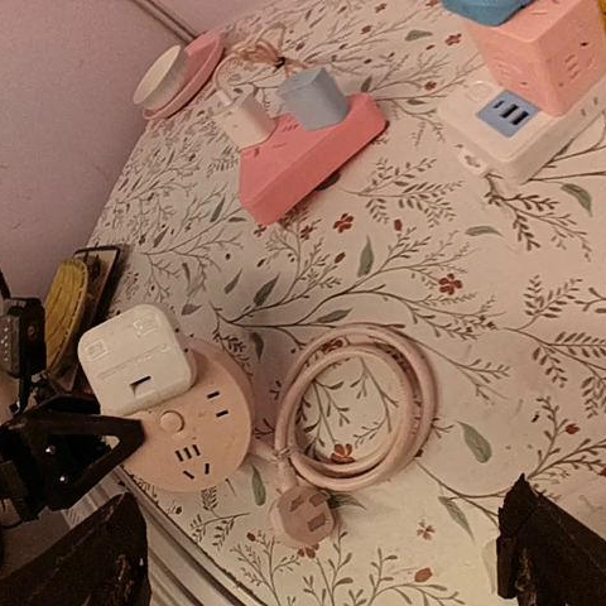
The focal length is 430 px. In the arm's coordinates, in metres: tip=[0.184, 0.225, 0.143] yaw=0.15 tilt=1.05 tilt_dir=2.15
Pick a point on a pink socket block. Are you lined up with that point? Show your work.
Pink socket block: at (547, 56)
Going straight down, the gripper lands at: (484, 497)
Offset right in the image ≈ 0.099 m
Offset up in the image ≈ 0.188 m
Image right, in the arm's axes = (cos(yaw), sin(yaw)) = (cos(0.15), sin(0.15)) = (0.989, 0.149)
Image up, in the arm's axes = (-sin(yaw), cos(yaw)) = (-0.149, 0.989)
Move = offset right * image right + offset up * image up = 0.099 * (0.989, 0.149) + 0.188 * (-0.149, 0.989) = (0.070, 0.201) m
Target = tip + move = (0.184, 0.225) + (0.070, 0.201) = (0.254, 0.426) m
Distance to move = sqrt(0.070^2 + 0.201^2) = 0.213 m
Lined up (within 0.02 m)? 0.213 >= 0.02, so no
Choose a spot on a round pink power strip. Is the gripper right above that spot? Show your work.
Round pink power strip: at (198, 432)
Going straight down, the gripper lands at: (484, 497)
Offset right in the image ≈ -0.152 m
Offset up in the image ≈ 0.046 m
Image right, in the arm's axes = (cos(yaw), sin(yaw)) = (cos(0.15), sin(0.15)) = (0.989, 0.149)
Image up, in the arm's axes = (-sin(yaw), cos(yaw)) = (-0.149, 0.989)
Move = offset right * image right + offset up * image up = -0.152 * (0.989, 0.149) + 0.046 * (-0.149, 0.989) = (-0.157, 0.023) m
Target = tip + move = (0.184, 0.225) + (-0.157, 0.023) = (0.027, 0.248) m
Distance to move = sqrt((-0.157)^2 + 0.023^2) = 0.159 m
Lined up (within 0.02 m)? 0.159 >= 0.02, so no
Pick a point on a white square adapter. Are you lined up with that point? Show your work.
White square adapter: at (136, 360)
Going straight down, the gripper lands at: (484, 497)
Offset right in the image ≈ -0.151 m
Offset up in the image ≈ 0.079 m
Image right, in the arm's axes = (cos(yaw), sin(yaw)) = (cos(0.15), sin(0.15)) = (0.989, 0.149)
Image up, in the arm's axes = (-sin(yaw), cos(yaw)) = (-0.149, 0.989)
Move = offset right * image right + offset up * image up = -0.151 * (0.989, 0.149) + 0.079 * (-0.149, 0.989) = (-0.161, 0.056) m
Target = tip + move = (0.184, 0.225) + (-0.161, 0.056) = (0.023, 0.281) m
Distance to move = sqrt((-0.161)^2 + 0.056^2) = 0.170 m
Lined up (within 0.02 m)? 0.170 >= 0.02, so no
